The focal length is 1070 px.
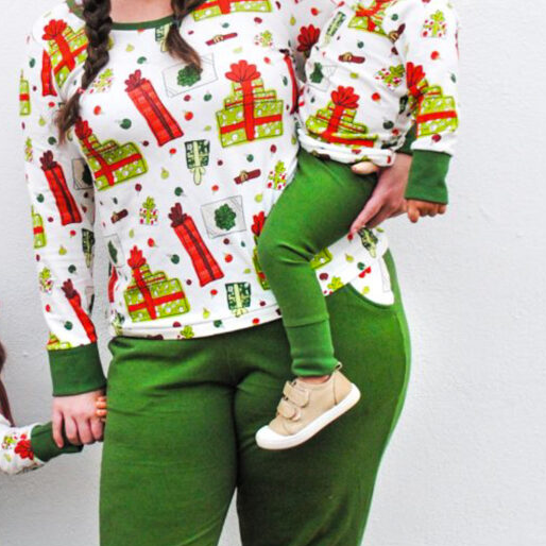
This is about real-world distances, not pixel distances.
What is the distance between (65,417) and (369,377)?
59 cm

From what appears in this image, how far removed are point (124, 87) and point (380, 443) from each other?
79 cm

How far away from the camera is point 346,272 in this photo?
1886 millimetres

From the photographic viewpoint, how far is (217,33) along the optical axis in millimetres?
1872

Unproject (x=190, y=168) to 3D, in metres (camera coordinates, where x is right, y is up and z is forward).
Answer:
(-0.14, 0.18, 1.87)

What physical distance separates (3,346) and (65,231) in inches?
20.7

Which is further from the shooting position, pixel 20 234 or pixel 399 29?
pixel 20 234

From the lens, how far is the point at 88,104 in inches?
73.4

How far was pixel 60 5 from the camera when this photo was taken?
196 cm

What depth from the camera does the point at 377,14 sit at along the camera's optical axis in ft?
6.02

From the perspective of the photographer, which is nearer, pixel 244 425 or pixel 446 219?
pixel 244 425

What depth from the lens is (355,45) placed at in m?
1.84

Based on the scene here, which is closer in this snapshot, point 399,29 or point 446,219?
point 399,29

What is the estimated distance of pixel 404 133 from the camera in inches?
75.0

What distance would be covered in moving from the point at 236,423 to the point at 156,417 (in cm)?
15

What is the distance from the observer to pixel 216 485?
76.1 inches

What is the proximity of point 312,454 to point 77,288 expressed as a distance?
0.54m

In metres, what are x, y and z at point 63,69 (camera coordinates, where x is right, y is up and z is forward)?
(-0.38, 0.37, 1.91)

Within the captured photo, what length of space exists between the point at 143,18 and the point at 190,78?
15cm

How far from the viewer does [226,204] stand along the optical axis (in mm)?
1870

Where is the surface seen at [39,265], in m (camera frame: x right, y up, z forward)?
(-0.45, 0.02, 2.02)
